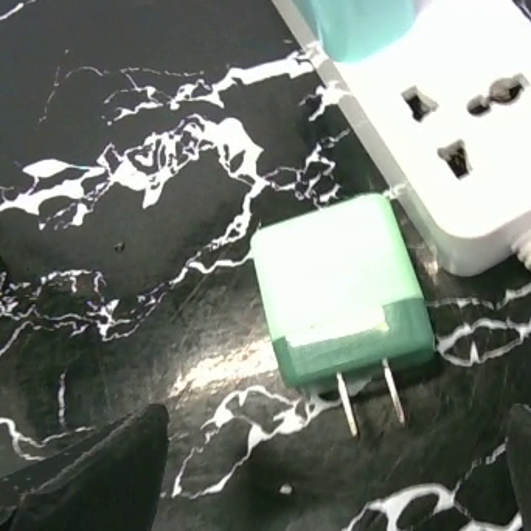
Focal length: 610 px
To reach the green cube at (x=343, y=303), the white power strip at (x=485, y=168) would have to move horizontally in the image, toward the left.
To reach the teal plug at (x=357, y=5), the white power strip at (x=485, y=168) would have to move horizontally in the image, toward the left.
the on-screen vertical direction for getting the white power strip at (x=485, y=168) to the teal plug at (x=357, y=5) is up
Along the image's vertical axis, the green cube at (x=343, y=303) is displaced from the white power strip at (x=485, y=168) in this direction: down.
